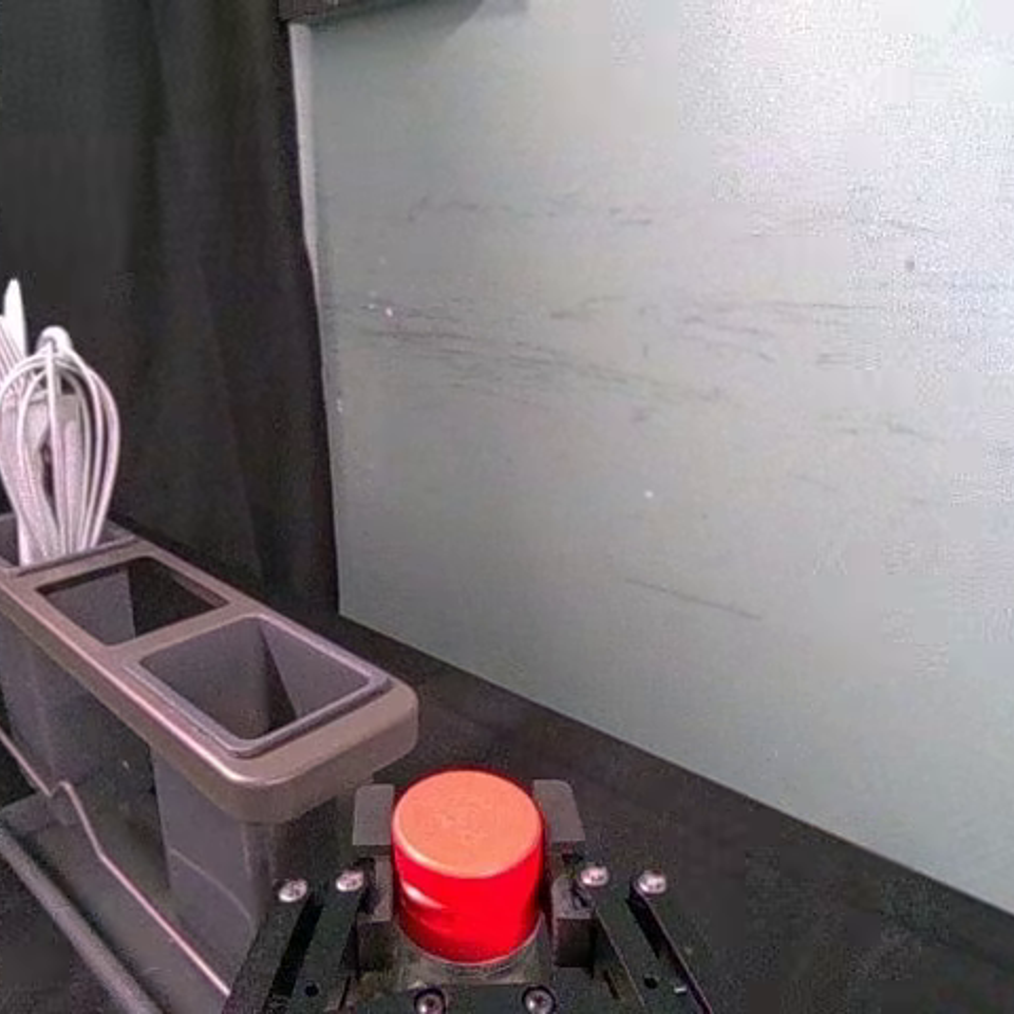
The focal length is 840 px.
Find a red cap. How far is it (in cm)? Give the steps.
Pixel: (465, 824)
Endpoints: (466, 772), (466, 960)
Apparent span = 960 - 772 = 188 px
Physical span ≈ 2.7 cm
Distance from the camera = focal length * physical span / apparent span = 840 * 2.7 / 188 = 12.1 cm
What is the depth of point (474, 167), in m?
0.786
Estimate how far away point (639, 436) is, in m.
0.746
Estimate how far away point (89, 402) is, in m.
0.328
